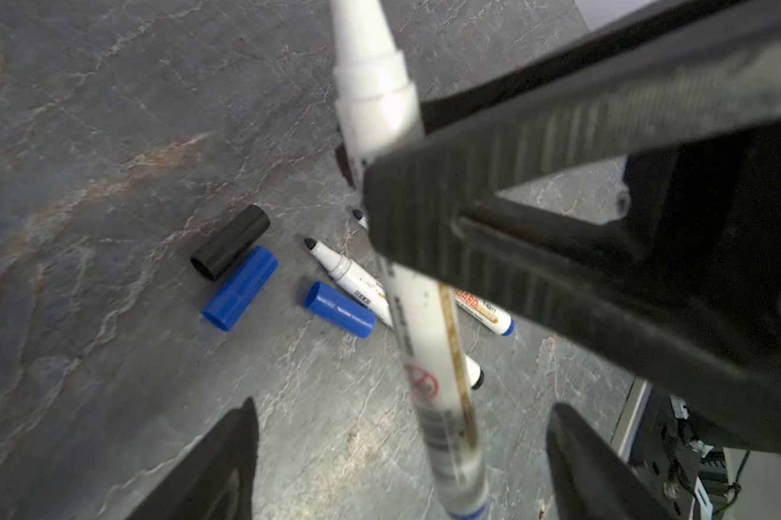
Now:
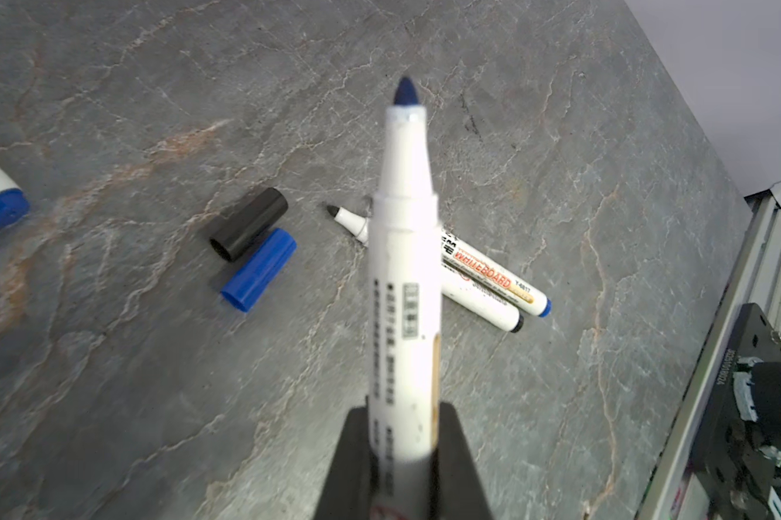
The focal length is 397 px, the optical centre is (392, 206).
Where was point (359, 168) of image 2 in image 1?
[338, 183]
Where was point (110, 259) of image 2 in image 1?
[85, 279]
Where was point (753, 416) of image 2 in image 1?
[684, 414]
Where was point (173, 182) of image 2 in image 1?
[151, 197]
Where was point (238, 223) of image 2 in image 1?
[220, 241]
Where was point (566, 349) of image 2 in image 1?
[527, 358]
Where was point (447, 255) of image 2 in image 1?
hidden
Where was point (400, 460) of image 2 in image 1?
moved
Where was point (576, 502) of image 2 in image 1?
[533, 501]
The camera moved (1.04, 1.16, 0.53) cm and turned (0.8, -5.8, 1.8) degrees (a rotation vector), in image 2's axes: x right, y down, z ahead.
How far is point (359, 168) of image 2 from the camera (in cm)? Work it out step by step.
In image 1: (338, 183)
Lens distortion: small
Without the rotation = (338, 183) rotated by (-0.8, 5.8, -1.8) degrees = (378, 190)
Parallax in y = 190 - 168 = 22 px
Pixels from centre = 190 - 206 = -16 px
Depth = (focal length * move down - pixels from centre * move ahead) / parallax = (397 * 1.16 - (-16) * 0.53) / 22 = (460.52 - (-8.48)) / 22 = 469 / 22 = 21.3 cm
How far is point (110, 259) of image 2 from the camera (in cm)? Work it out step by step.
In image 1: (85, 279)
Lens distortion: small
Without the rotation = (85, 279) rotated by (-0.8, 5.8, -1.8) degrees = (146, 288)
Parallax in x = 146 - 110 = 36 px
Pixels from centre = 146 - 392 = -246 px
Depth = (focal length * move right - pixels from centre * move ahead) / parallax = (397 * 1.04 - (-246) * 0.53) / 36 = (412.88 - (-130.38)) / 36 = 543.26 / 36 = 15.1 cm
